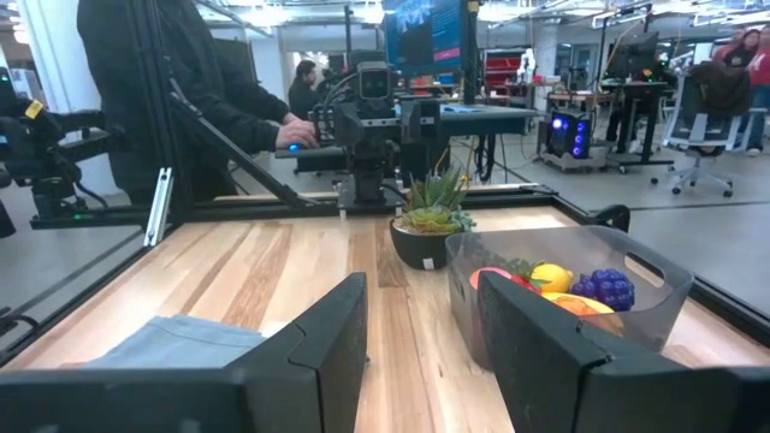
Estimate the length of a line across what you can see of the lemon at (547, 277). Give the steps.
Real span ≈ 3.9 cm
Opposite edges: (532, 272), (568, 284)
Apparent span = √((568 − 532)² + (284 − 272)²) = 38 px
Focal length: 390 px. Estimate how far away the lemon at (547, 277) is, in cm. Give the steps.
Depth = focal length × real span / apparent span = 390 × 3.9 / 38 = 40.0 cm
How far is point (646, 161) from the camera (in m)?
4.532
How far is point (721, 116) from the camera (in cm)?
343.9
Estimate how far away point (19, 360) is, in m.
0.378
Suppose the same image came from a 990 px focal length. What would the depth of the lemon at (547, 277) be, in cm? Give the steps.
Depth = focal length × real span / apparent span = 990 × 3.9 / 38 = 101.6 cm
